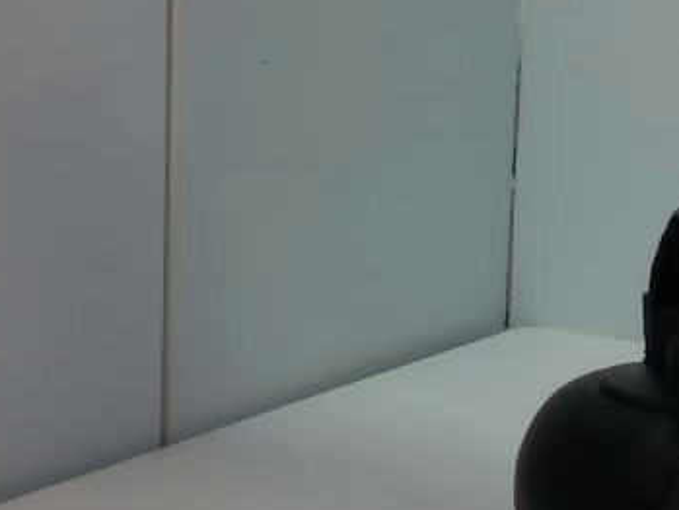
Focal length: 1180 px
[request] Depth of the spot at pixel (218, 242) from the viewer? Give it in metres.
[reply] 0.676
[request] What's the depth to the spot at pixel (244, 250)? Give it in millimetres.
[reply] 694
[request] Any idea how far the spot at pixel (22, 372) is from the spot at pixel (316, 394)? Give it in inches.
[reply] 9.5
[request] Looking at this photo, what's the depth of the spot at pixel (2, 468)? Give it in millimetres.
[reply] 576
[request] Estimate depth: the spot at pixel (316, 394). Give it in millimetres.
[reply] 772
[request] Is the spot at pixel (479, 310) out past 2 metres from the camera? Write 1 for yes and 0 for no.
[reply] 0
